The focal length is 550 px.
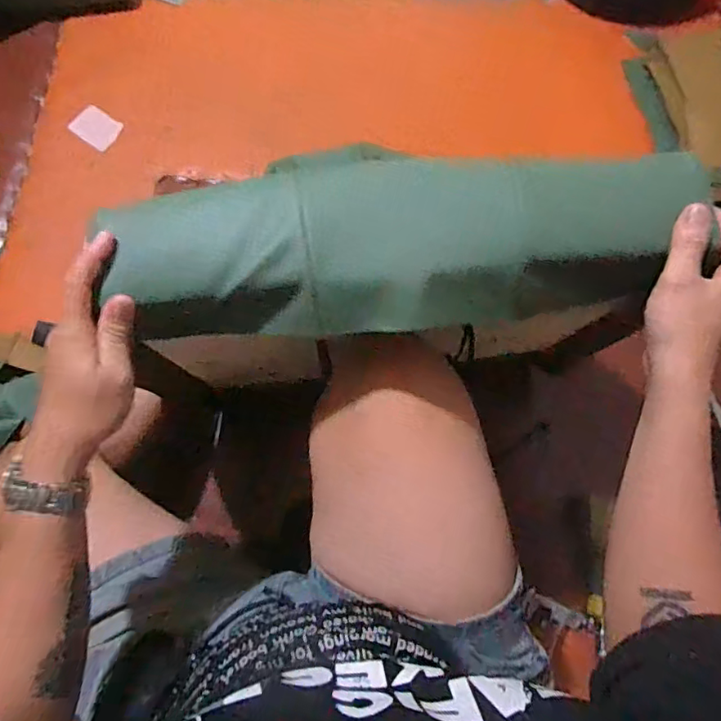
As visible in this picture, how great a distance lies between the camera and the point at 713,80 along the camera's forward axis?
990mm

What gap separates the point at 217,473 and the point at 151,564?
27.0 cm

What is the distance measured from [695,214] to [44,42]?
4.093ft

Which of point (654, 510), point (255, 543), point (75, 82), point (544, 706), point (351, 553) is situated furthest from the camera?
point (75, 82)

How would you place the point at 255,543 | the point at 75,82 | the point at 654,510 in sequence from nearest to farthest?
the point at 654,510 < the point at 255,543 < the point at 75,82

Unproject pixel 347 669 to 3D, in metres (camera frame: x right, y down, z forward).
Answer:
(-0.009, 0.217, 0.387)

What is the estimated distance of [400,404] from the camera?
485mm

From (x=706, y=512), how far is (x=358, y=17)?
111.9cm

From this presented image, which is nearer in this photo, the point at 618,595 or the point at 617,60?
the point at 618,595

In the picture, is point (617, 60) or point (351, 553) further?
point (617, 60)

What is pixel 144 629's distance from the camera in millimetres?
553

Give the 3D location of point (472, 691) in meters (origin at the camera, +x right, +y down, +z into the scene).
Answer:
(0.071, 0.212, 0.353)

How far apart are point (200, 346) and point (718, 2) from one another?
1.236 metres

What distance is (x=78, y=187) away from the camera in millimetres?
983

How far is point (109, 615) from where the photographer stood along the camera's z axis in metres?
0.545

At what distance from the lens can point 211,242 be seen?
0.439 m

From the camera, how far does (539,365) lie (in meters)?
0.864

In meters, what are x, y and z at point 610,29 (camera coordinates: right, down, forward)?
(0.485, -0.644, 1.074)

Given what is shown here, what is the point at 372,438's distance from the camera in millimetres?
487

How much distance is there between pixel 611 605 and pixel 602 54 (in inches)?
40.09

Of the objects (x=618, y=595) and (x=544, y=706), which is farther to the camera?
(x=618, y=595)

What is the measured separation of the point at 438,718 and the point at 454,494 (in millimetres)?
183

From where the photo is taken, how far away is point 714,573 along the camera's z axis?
0.396 meters
